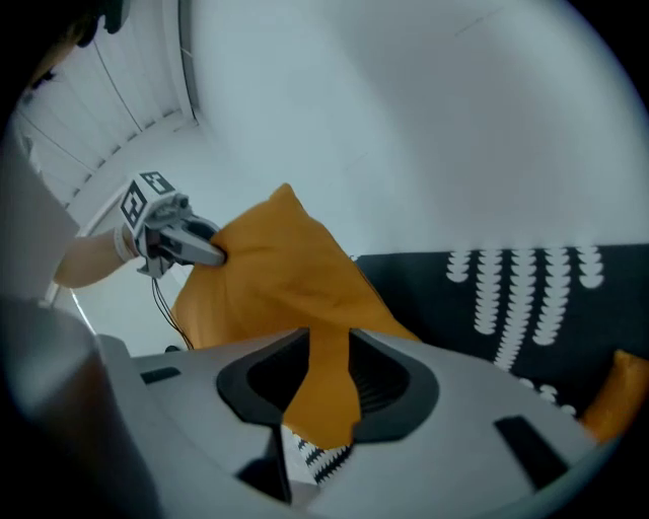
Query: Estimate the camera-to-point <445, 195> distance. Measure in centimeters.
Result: 25.3
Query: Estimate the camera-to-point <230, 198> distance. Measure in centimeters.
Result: 127.4
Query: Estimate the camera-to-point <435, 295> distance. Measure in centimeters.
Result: 32.8
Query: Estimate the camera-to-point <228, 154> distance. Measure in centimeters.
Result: 115.5
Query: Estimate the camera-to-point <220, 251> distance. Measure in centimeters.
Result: 18.8
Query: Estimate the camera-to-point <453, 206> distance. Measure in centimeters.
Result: 25.3
